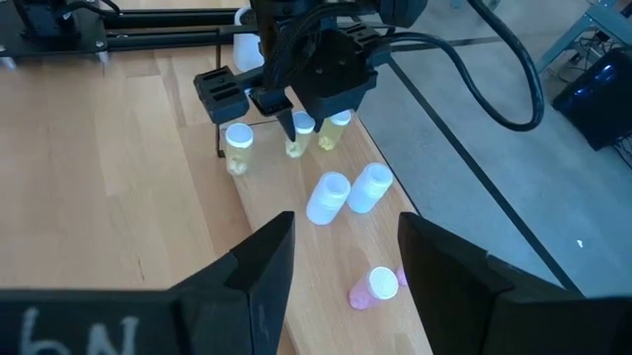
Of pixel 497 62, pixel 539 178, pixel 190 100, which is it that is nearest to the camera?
pixel 190 100

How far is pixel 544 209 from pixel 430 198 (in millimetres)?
706

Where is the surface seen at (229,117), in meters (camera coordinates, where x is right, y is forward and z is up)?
(-0.072, 0.268, 0.048)

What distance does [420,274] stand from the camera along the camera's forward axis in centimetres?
8.8

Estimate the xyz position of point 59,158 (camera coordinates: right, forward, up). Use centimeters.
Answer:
(-29.9, 37.0, 1.9)

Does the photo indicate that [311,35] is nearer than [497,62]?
Yes

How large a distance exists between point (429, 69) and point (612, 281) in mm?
1579

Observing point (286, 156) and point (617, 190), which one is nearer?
point (286, 156)

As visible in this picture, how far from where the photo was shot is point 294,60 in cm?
25.6

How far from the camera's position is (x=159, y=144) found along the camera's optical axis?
412 millimetres

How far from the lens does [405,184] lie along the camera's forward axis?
5.176 ft

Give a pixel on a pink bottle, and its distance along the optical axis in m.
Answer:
(374, 287), 0.267 m

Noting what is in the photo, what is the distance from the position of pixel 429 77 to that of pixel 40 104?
2.173 m

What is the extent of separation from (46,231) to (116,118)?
0.162 m

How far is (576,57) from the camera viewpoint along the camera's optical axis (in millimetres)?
2717

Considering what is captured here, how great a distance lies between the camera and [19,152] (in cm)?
36.2

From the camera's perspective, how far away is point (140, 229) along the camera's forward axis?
1.145ft

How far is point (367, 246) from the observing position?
0.351 m
